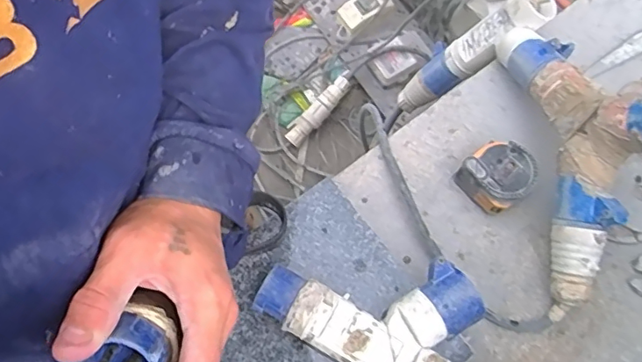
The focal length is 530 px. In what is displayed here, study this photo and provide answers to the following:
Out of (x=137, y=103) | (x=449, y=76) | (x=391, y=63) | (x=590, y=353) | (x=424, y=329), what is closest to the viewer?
(x=137, y=103)

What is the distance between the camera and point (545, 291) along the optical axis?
0.538 meters

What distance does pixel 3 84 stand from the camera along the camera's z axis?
18.4cm

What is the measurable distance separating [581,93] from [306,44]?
1.001 metres

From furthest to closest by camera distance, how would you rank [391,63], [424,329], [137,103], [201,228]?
[391,63]
[424,329]
[201,228]
[137,103]

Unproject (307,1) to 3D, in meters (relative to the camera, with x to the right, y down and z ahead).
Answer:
(-0.037, -0.488, 1.447)

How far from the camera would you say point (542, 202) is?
1.853ft

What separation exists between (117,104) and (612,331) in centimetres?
51.0

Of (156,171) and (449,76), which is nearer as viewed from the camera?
(156,171)

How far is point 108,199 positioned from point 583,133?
1.417 ft

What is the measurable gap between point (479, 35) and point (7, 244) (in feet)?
1.884

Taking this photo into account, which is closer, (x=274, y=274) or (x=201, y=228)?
(x=201, y=228)

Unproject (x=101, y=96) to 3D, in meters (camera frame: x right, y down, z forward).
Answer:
(-0.092, -0.035, 0.223)

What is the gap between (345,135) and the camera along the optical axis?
136.1cm

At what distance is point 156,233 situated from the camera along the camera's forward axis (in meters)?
0.274

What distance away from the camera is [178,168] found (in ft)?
1.012

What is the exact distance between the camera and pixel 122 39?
0.736ft

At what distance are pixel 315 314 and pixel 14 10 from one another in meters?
0.337

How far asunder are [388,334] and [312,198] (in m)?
0.154

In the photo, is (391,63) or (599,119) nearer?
(599,119)

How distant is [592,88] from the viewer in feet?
1.683

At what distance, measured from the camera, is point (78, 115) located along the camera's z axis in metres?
0.217

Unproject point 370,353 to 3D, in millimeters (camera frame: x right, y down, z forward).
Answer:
(42, 145, 447)
